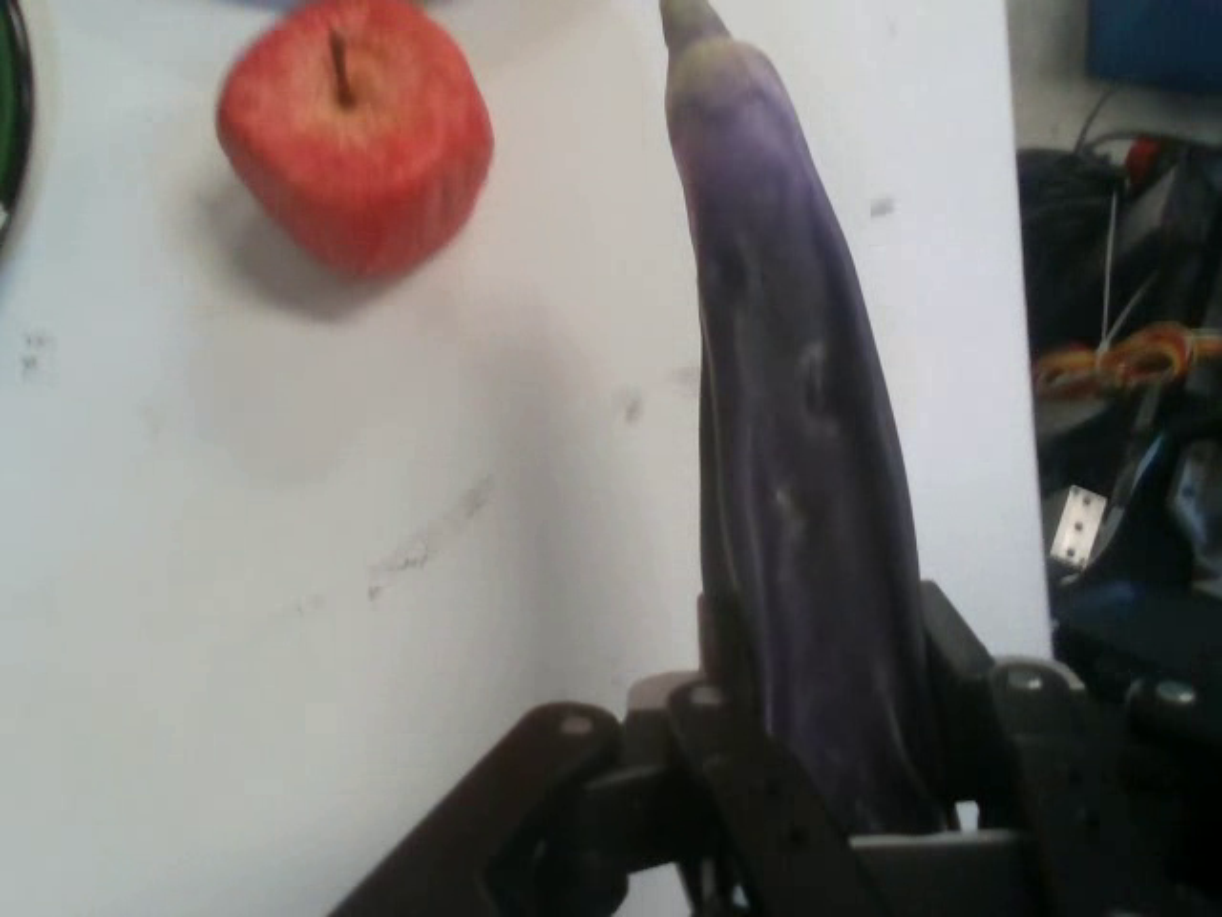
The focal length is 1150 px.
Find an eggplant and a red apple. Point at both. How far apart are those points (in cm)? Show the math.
Eggplant: at (795, 497), depth ≈ 16.3 cm
Red apple: at (354, 128), depth ≈ 30.5 cm
Offset across the image ≈ 13.1 cm
Depth offset = 30.5 - 16.3 = 14.2 cm
Total distance = sqrt(offset across the image^2 + depth offset^2) = sqrt(13.1^2 + 14.2^2) = 19.3 cm
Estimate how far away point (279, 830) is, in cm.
32.1
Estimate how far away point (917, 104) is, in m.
0.387
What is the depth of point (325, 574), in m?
0.337
